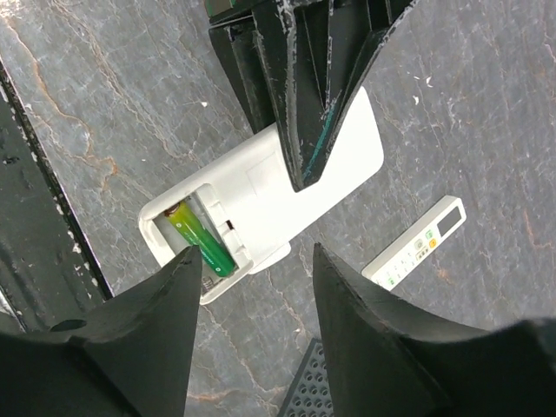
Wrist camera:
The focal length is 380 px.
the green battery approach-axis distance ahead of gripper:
16 millimeters
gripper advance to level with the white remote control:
148 millimeters
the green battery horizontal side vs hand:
left
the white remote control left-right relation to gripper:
right
